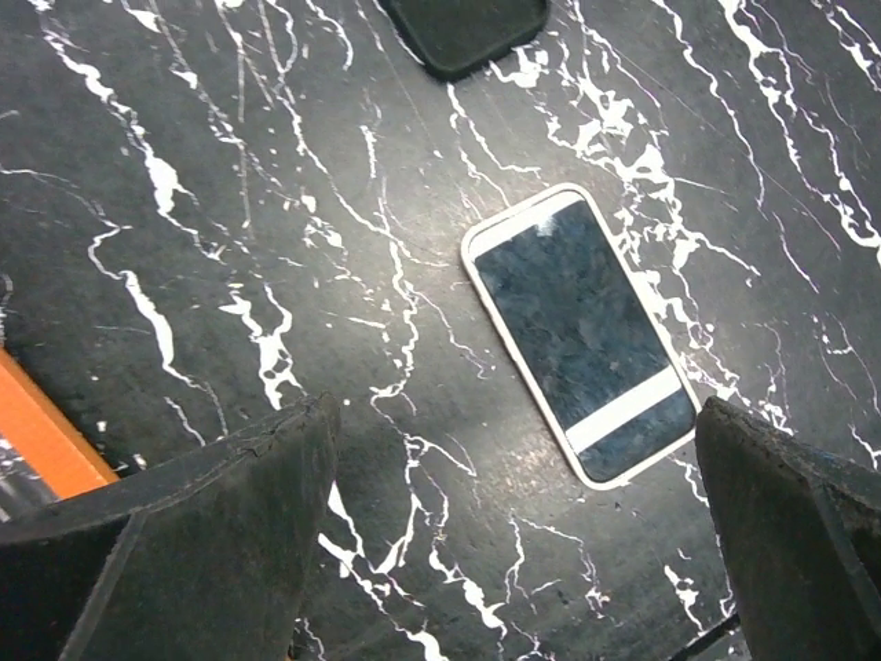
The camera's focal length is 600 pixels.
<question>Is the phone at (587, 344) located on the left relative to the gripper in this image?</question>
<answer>No</answer>
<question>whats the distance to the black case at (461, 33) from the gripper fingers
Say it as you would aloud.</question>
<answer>Ten inches</answer>
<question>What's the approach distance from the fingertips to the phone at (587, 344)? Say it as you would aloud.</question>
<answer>Four inches</answer>
